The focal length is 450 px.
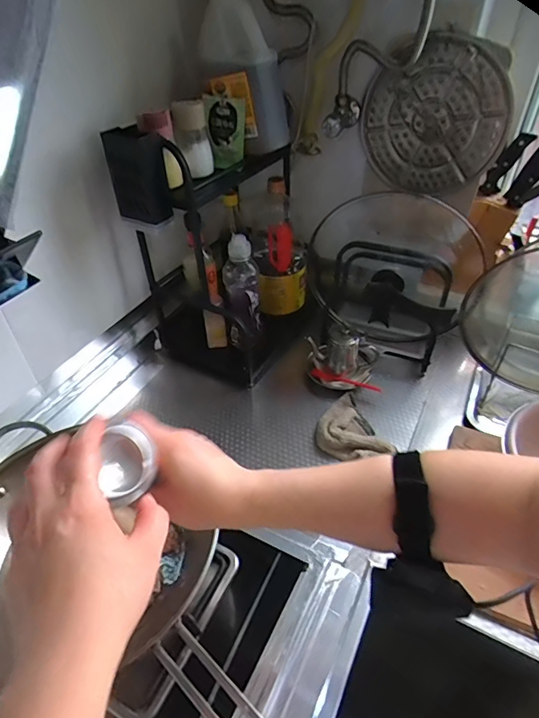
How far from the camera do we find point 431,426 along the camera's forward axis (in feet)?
2.80

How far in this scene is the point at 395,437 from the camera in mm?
817

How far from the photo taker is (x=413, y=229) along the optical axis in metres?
1.06

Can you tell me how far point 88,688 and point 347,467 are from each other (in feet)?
0.70

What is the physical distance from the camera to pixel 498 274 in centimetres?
81.7

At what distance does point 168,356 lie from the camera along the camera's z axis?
1.01 meters

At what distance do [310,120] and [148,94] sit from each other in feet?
1.00

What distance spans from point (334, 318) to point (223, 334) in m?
0.25

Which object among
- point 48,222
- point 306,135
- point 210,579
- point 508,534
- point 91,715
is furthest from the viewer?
point 306,135

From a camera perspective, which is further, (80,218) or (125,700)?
(80,218)

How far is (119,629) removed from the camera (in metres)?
0.23

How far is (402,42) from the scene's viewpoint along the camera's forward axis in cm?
73.7

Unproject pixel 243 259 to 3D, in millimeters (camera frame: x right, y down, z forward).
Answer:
(-48, -183, 835)

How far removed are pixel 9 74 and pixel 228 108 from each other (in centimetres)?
47.8

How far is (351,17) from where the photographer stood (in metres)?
0.70

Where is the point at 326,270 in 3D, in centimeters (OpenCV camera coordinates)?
(12.8, -19.8, 101.3)

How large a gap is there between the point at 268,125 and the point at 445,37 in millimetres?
310

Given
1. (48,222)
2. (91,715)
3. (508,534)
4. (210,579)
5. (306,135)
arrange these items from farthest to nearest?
(306,135) → (48,222) → (210,579) → (508,534) → (91,715)

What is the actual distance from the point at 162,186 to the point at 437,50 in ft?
1.63

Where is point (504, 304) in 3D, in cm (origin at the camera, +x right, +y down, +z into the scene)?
(47.6, -11.1, 92.0)

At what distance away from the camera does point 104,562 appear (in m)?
0.25

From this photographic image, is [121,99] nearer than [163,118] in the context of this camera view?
No
